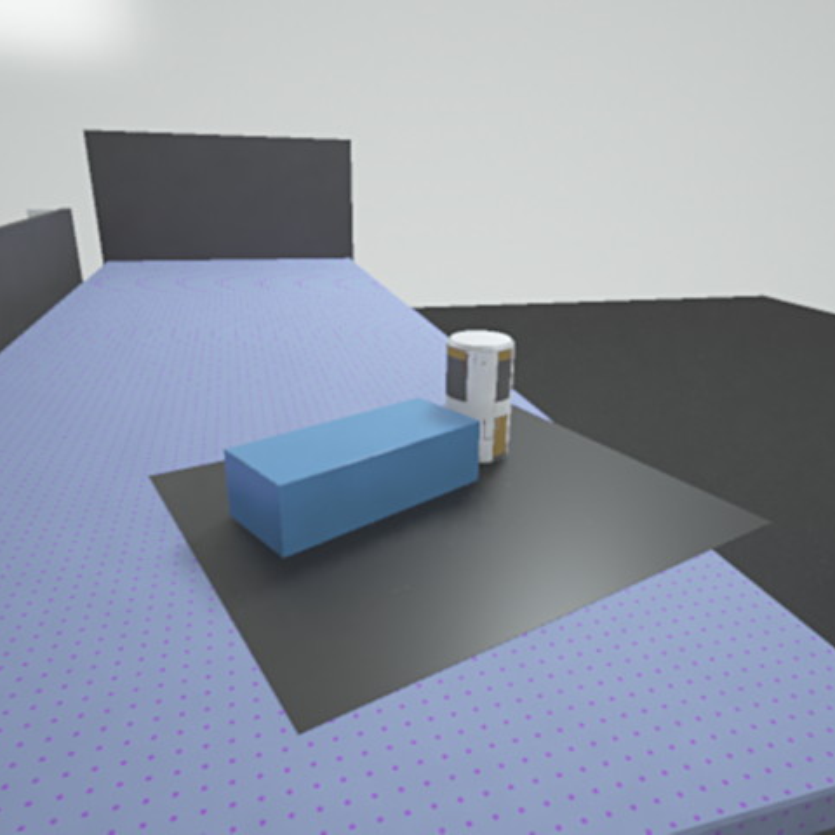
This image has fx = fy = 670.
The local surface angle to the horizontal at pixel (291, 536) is 89°.
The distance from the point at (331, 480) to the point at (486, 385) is 19 cm.
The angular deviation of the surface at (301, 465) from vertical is 90°.
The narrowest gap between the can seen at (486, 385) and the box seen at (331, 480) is 1 cm.
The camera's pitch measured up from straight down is 69°.
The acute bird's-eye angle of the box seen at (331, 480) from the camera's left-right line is 41°.
